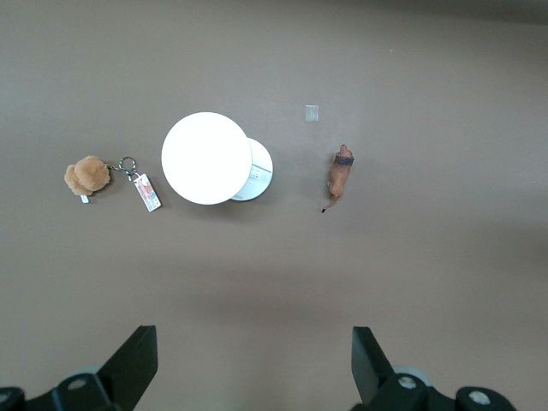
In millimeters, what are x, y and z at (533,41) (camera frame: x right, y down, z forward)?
(491, -321, 632)

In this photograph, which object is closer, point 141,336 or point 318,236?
point 141,336

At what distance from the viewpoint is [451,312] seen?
2.218ft

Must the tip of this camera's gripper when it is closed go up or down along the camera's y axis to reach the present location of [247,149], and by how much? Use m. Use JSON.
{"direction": "up", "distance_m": 0.139}

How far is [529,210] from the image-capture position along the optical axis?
2.165 feet

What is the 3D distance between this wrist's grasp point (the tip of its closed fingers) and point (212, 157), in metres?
0.30

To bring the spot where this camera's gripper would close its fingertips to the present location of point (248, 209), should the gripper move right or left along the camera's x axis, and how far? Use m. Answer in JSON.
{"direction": "left", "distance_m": 0.045}

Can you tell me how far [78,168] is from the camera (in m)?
0.60

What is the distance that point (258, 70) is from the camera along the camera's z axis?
0.63m

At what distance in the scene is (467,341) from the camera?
0.68 m

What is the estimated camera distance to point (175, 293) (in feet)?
2.19

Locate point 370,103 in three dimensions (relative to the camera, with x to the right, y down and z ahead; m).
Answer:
(0.181, -0.205, 0.640)

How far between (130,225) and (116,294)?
0.14m

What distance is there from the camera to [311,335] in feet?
2.22

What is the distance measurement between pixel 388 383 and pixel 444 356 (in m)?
0.70

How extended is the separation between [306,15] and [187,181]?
1.384 ft

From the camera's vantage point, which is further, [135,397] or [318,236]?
[318,236]

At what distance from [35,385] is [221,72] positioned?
740 mm

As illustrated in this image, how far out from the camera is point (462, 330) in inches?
26.75

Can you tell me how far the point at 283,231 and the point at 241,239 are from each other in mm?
85

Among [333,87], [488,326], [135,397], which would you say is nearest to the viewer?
[135,397]

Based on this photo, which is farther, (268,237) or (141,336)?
(268,237)

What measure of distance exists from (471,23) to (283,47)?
36.2 cm

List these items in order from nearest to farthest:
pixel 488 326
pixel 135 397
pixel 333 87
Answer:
pixel 135 397
pixel 333 87
pixel 488 326

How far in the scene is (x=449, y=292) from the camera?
0.67 meters

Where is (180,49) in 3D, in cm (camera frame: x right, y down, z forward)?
(-18.4, -30.5, 62.8)

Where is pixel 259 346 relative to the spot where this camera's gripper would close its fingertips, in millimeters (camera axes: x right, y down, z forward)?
(-26, 219, 514)
